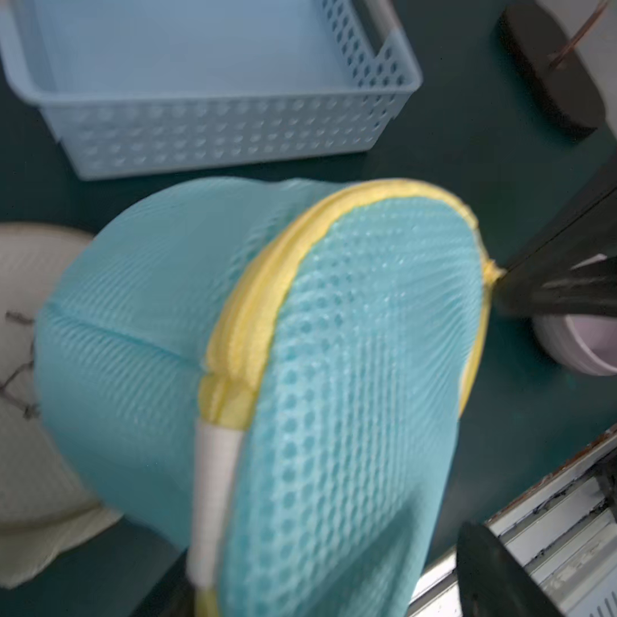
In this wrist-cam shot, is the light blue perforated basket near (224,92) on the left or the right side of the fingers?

With the gripper as reference, the light blue perforated basket near (224,92) sits to the left.

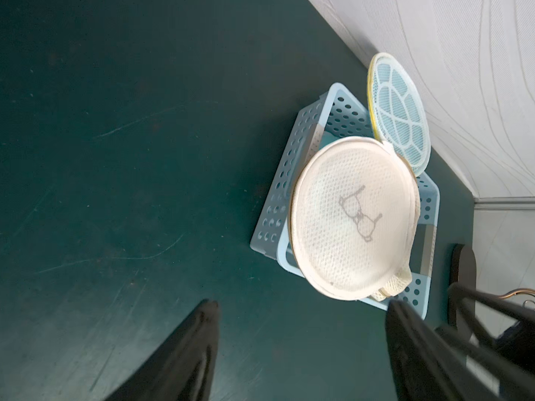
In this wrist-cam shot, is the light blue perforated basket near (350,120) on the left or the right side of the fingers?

With the gripper as reference, the light blue perforated basket near (350,120) sits to the right.

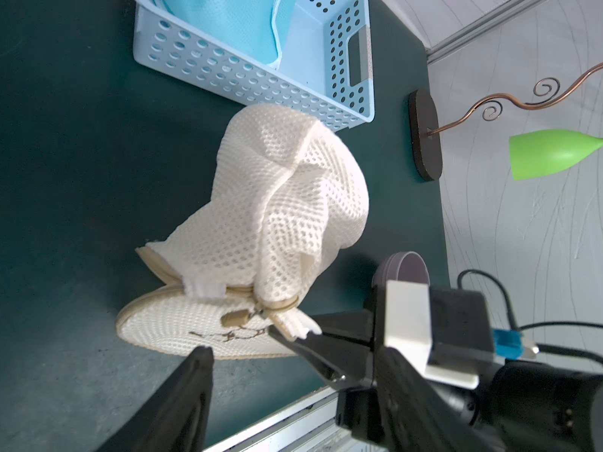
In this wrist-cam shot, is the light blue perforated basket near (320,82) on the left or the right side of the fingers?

With the gripper as reference, the light blue perforated basket near (320,82) sits to the right.

